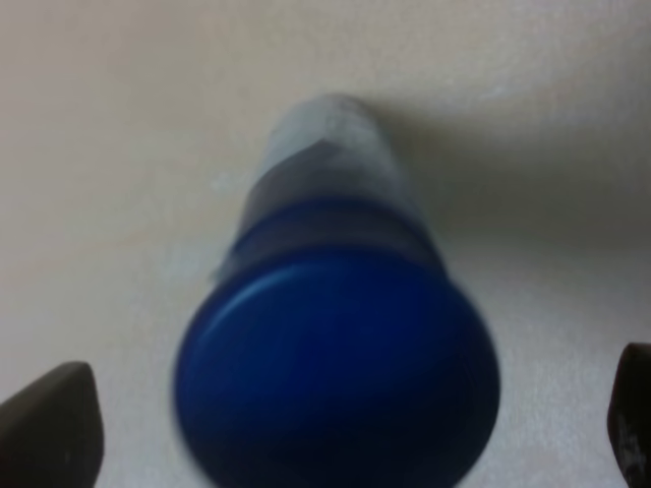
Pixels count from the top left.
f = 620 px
[INFO] camera range to the surface at (116, 306): 291 mm.
[INFO] viewer distance to the surface at (197, 448): 93 mm.
[INFO] depth order the surface at (555, 399) vs the surface at (385, 65) - farther: The surface at (555, 399).
[INFO] the surface at (86, 106) depth value: 261 mm.
[INFO] sensor-to-surface at (111, 170) distance: 270 mm.
[INFO] depth to the surface at (529, 379): 307 mm.
[INFO] d(the surface at (385, 65), the surface at (529, 379)): 168 mm.
